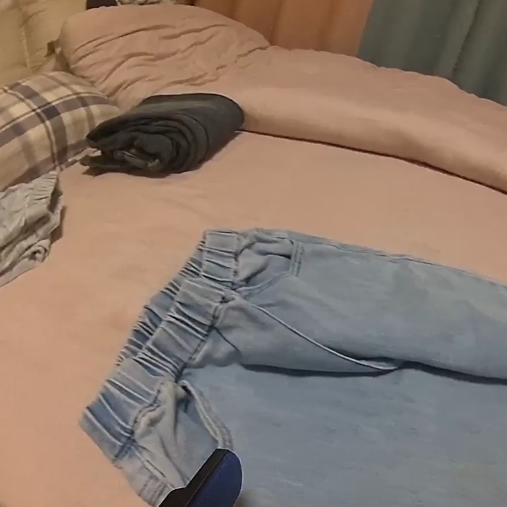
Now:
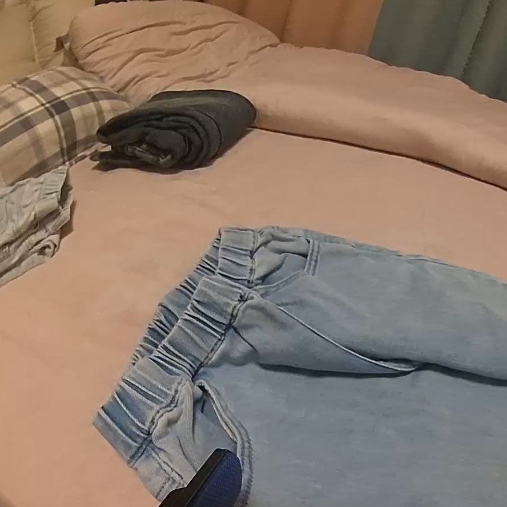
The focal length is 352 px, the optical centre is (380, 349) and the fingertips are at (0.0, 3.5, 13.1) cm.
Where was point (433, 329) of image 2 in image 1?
[416, 327]
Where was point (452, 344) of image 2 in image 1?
[435, 342]
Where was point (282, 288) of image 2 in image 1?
[265, 289]
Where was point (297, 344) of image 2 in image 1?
[279, 344]
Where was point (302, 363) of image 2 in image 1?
[283, 363]
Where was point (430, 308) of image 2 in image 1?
[413, 306]
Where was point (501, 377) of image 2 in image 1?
[486, 375]
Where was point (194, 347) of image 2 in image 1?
[177, 348]
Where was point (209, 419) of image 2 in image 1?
[192, 419]
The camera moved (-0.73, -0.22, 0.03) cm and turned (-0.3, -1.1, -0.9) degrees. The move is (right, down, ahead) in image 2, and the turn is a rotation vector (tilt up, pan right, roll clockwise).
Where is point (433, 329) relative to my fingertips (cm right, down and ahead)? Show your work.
In image 1: (416, 327)
Lens distortion: small
Corrected for the turn = (416, 327) rotated by (0.3, 1.1, 0.9) degrees = (423, 326)
Parallax in x = 423 - 433 = -10 px
Pixels from centre = 423 - 380 = 43 px
Depth = (focal length · move right - pixels from centre · move ahead) / parallax = (352 · (-0.73) - 43 · 0.03) / (-10) = (-256.96 - 1.29) / (-10) = -258.25 / (-10) = 25.8 cm
Right of the camera = (x - centre x) · depth / focal length = (433 - 380) · 25.8 / 352 = 3.9 cm
Down from the camera = (y - centre y) · depth / focal length = (329 - 349) · 25.8 / 352 = -1.5 cm
Offset = (right, down, depth) - fingertips = (3.9, -1.5, 25.8) - (0.0, 3.5, 13.1) = (3.9, -5.0, 12.7) cm
Between the fingers? no
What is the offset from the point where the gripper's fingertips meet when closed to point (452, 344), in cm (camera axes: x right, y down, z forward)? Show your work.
In image 1: (435, 342)
Lens distortion: small
Corrected for the turn = (435, 342) rotated by (0.3, 1.1, 0.9) degrees = (442, 341)
Parallax in x = 442 - 452 = -10 px
Pixels from centre = 442 - 380 = 62 px
Depth = (focal length · move right - pixels from centre · move ahead) / parallax = (352 · (-0.73) - 62 · 0.03) / (-10) = (-256.96 - 1.86) / (-10) = -258.82 / (-10) = 25.9 cm
Right of the camera = (x - centre x) · depth / focal length = (452 - 380) · 25.9 / 352 = 5.3 cm
Down from the camera = (y - centre y) · depth / focal length = (344 - 349) · 25.9 / 352 = -0.4 cm
Offset = (right, down, depth) - fingertips = (5.3, -0.4, 25.9) - (0.0, 3.5, 13.1) = (5.3, -3.9, 12.8) cm
Between the fingers? no
